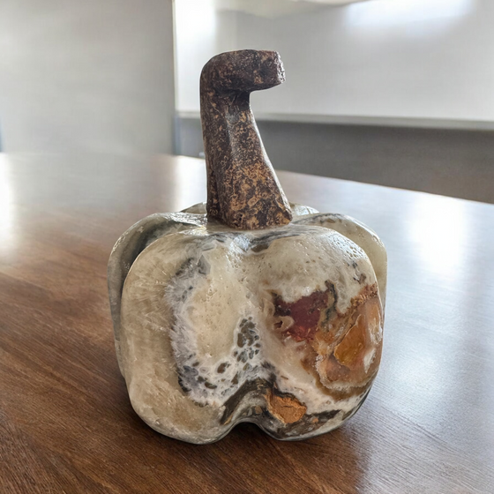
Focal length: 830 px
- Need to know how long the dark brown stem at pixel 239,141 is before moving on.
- At full length, the dark brown stem at pixel 239,141 measures close to 5.9 centimetres.
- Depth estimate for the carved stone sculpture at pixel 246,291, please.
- Measured from the camera, the carved stone sculpture at pixel 246,291 is 25.3 centimetres away.
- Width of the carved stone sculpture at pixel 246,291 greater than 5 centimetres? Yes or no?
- yes
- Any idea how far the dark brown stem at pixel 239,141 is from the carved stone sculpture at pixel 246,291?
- The dark brown stem at pixel 239,141 and the carved stone sculpture at pixel 246,291 sit about 5.4 centimetres from each other.
